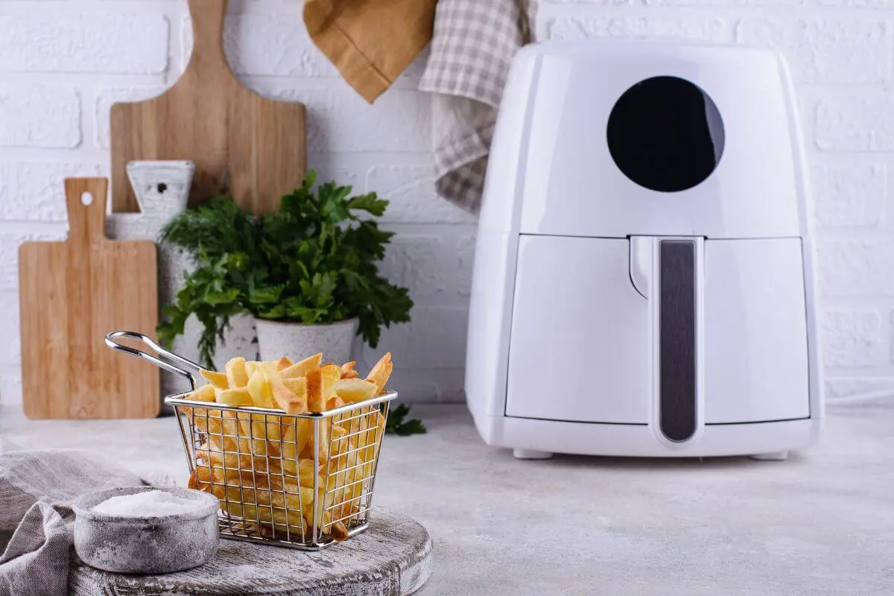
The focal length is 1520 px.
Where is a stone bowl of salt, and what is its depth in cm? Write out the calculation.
Position in the image: (147, 529)
Edge pixels: (75, 531), (216, 527)
Size in the image = sqrt((216 - 75)^2 + (531 - 527)^2) = 141 px
Physical size ≈ 7.4 cm
Depth = focal length * physical size / size in the image = 1520 * 7.4 / 141 = 79.8 cm
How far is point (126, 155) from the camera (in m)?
1.357
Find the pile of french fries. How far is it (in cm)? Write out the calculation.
Position in the image: (289, 442)
Edge pixels: (196, 453), (384, 431)
Size in the image = sqrt((384 - 196)^2 + (453 - 431)^2) = 189 px
Physical size ≈ 10.5 cm
Depth = focal length * physical size / size in the image = 1520 * 10.5 / 189 = 84.4 cm
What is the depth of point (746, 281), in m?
1.142
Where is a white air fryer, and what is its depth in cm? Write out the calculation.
Position in the image: (644, 256)
Edge pixels: (644, 453), (648, 45)
Size in the image = sqrt((648 - 644)^2 + (453 - 45)^2) = 408 px
Physical size ≈ 30.6 cm
Depth = focal length * physical size / size in the image = 1520 * 30.6 / 408 = 114.0 cm
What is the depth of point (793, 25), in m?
1.417
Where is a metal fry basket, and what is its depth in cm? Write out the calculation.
Position in the image: (277, 460)
Edge pixels: (106, 342), (371, 506)
Size in the image = sqrt((371 - 106)^2 + (506 - 342)^2) = 312 px
Physical size ≈ 17.4 cm
Depth = focal length * physical size / size in the image = 1520 * 17.4 / 312 = 84.8 cm
